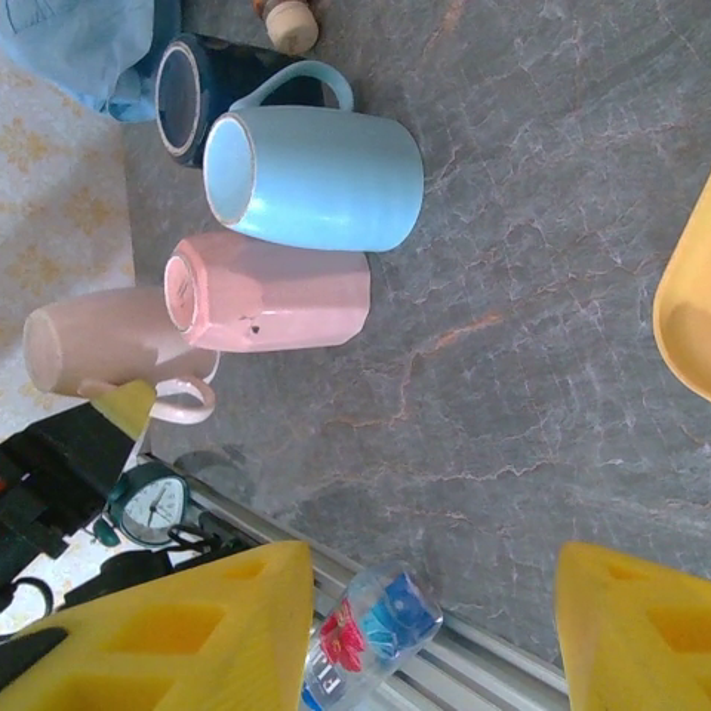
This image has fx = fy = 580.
Of the pink cup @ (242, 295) and the handle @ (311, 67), the object with the smaller distance to the gripper's fingertips is the pink cup.
Increasing the gripper's distance from the light blue mug requires a lateral move to the right.
the on-screen vertical direction for getting the handle to the light blue mug is down
